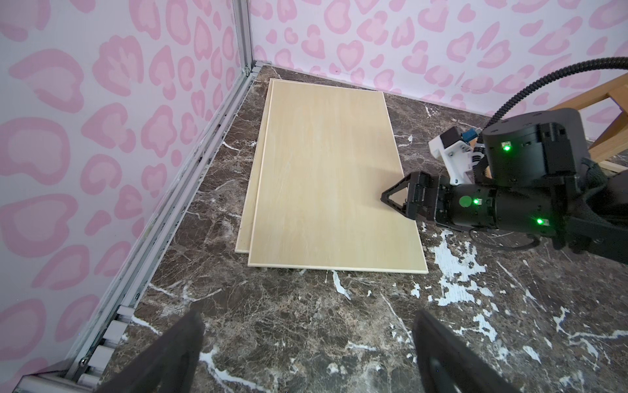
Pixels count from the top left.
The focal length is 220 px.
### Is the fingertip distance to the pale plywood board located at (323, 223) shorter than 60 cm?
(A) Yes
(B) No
A

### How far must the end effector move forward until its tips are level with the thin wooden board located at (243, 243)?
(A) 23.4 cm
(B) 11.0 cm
A

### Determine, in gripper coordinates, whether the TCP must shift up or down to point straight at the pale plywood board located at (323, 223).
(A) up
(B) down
B

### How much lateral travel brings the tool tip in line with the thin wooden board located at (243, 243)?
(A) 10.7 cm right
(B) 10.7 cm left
B

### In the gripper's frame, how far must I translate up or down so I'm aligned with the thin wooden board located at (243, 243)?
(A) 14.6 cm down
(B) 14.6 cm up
A

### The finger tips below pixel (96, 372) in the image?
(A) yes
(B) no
B

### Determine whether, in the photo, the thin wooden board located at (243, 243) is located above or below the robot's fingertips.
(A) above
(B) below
A

